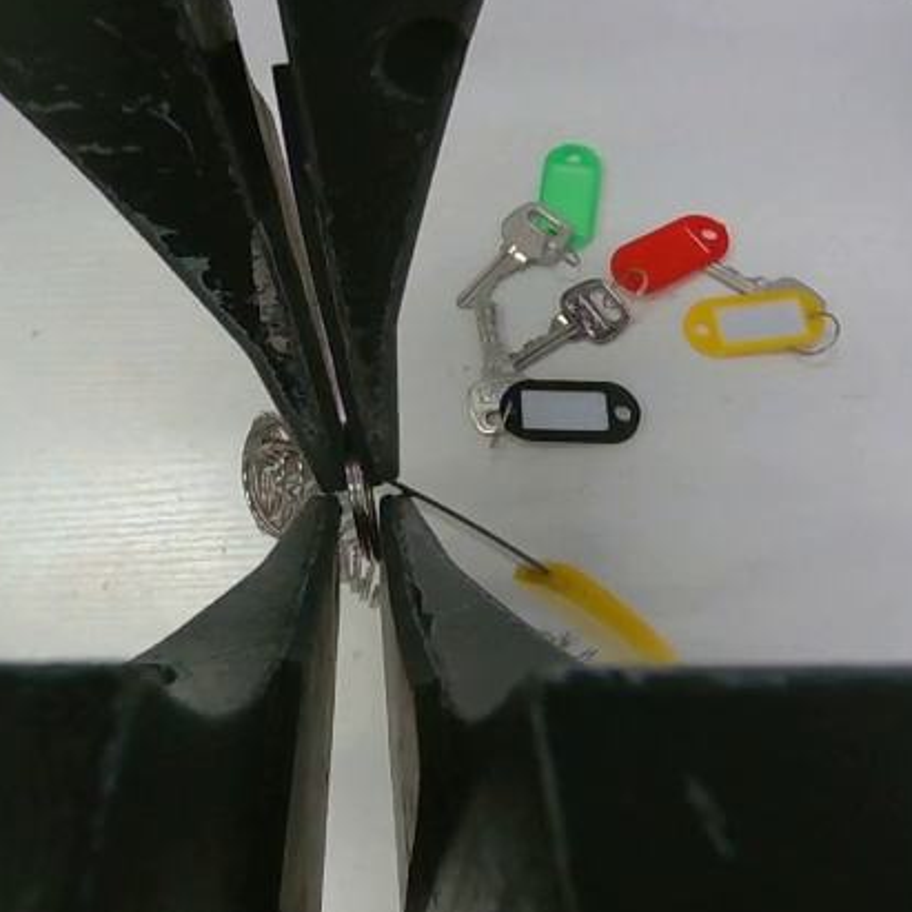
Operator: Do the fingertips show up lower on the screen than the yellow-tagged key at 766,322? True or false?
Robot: True.
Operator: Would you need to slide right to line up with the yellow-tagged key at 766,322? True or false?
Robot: true
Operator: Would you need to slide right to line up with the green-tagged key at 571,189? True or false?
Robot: true
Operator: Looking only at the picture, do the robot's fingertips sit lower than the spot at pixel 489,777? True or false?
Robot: False.
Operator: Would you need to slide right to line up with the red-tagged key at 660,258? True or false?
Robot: true
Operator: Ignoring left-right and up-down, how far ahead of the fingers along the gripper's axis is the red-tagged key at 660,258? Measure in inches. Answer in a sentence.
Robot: Ignoring sideways offset, the red-tagged key at 660,258 is ahead of the fingertips along the approach axis by 6.4 in.
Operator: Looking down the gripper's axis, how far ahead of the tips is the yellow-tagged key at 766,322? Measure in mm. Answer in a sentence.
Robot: For the fingertips to be even with the yellow-tagged key at 766,322, the arm must advance 137 mm.
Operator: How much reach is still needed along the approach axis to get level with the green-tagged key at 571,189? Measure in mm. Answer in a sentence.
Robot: The fingertips would draw level with the green-tagged key at 571,189 after a forward move of 193 mm.
